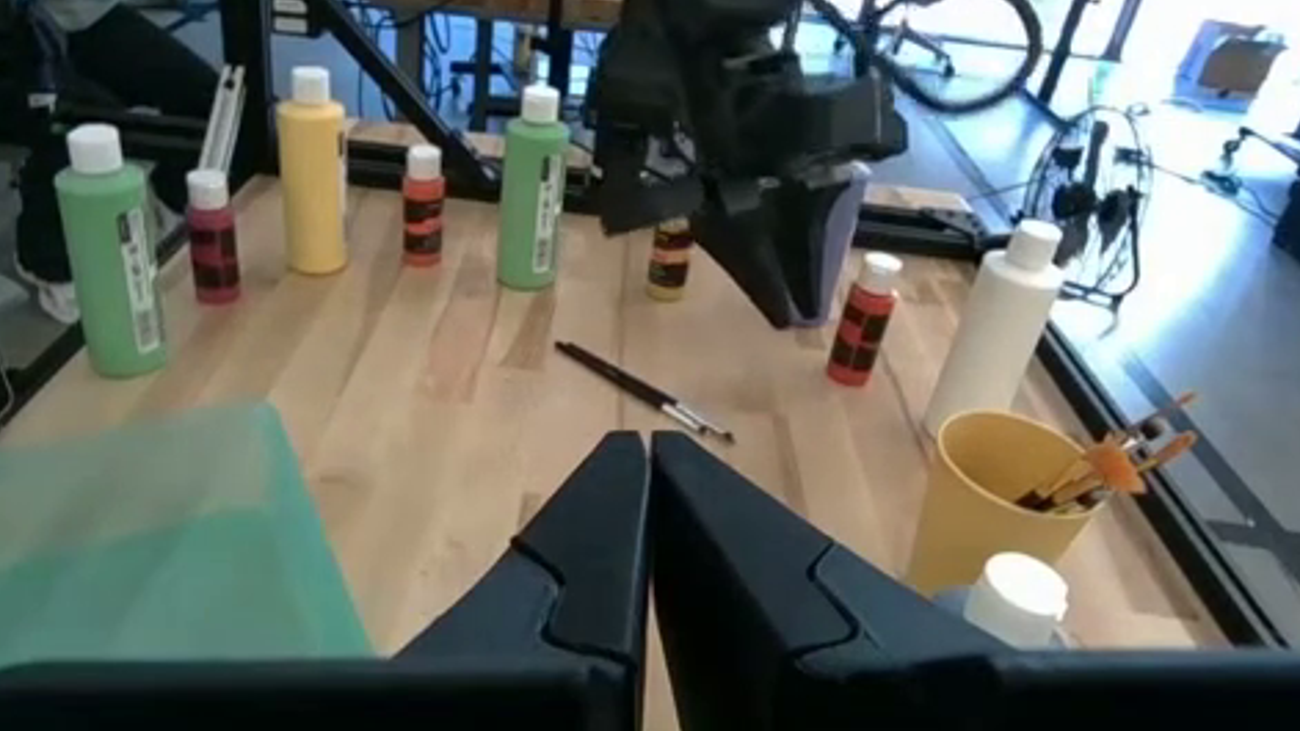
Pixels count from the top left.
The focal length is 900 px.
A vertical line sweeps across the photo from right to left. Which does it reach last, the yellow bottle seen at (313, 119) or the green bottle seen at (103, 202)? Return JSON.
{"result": "the green bottle"}
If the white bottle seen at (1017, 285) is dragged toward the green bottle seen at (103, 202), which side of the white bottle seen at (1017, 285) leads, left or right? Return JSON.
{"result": "left"}
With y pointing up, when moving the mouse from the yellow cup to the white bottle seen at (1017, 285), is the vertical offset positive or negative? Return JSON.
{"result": "positive"}
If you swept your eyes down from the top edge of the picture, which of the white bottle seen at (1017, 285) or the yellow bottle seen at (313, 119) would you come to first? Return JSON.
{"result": "the yellow bottle"}
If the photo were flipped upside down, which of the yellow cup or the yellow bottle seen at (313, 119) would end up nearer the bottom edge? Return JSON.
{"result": "the yellow bottle"}
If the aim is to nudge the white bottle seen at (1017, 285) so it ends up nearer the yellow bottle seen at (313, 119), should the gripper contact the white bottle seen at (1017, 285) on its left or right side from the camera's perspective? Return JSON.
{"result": "right"}
